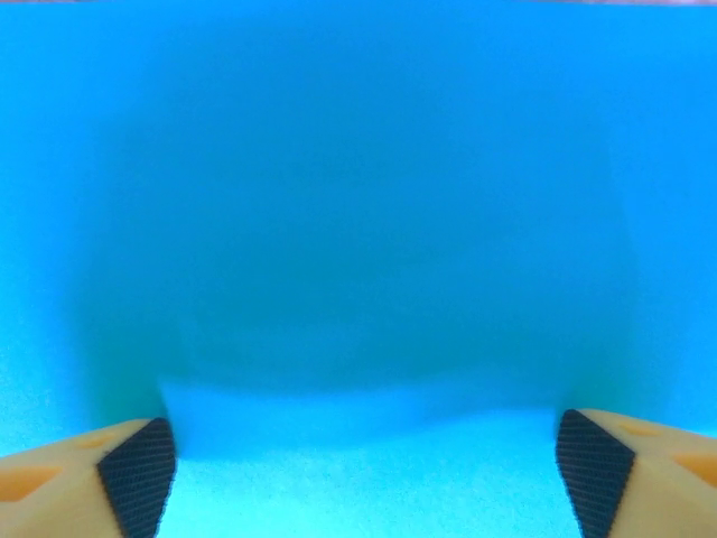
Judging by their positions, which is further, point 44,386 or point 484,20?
point 44,386

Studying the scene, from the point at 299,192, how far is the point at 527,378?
0.061 meters

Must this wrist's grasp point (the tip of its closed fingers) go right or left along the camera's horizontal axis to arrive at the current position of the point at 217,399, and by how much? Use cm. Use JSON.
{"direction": "left", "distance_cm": 3.2}

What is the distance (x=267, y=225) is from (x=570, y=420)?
2.93 inches

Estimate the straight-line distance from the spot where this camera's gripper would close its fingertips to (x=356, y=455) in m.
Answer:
0.010

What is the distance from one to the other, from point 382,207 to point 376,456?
0.058 meters

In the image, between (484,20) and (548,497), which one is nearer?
(484,20)

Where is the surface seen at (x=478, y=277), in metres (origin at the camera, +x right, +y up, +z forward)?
(0.023, -0.002, 0.085)

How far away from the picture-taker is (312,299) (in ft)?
0.283

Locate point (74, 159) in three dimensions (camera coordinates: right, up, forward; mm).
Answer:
(-50, 19, 76)

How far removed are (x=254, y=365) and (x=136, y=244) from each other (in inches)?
1.31

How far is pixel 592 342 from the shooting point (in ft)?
0.298

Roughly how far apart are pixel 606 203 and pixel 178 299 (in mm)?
84

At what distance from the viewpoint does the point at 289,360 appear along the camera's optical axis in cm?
9.1

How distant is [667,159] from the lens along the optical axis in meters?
0.078

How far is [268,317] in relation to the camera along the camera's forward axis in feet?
0.287

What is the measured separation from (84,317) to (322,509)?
0.227 feet

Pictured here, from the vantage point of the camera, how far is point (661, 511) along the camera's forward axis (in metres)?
0.066

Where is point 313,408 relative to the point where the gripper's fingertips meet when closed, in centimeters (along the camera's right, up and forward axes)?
(-1.1, 0.5, 0.2)

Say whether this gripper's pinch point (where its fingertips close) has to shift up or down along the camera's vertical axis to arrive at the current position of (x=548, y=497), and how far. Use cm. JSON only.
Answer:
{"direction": "down", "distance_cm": 2.0}

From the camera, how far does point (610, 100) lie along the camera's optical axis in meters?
0.075

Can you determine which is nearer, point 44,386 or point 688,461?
point 688,461

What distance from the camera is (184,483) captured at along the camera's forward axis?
4.00 inches

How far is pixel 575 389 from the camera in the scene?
0.311 feet

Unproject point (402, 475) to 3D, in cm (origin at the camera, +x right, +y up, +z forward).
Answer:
(1.0, -4.8, 10.2)
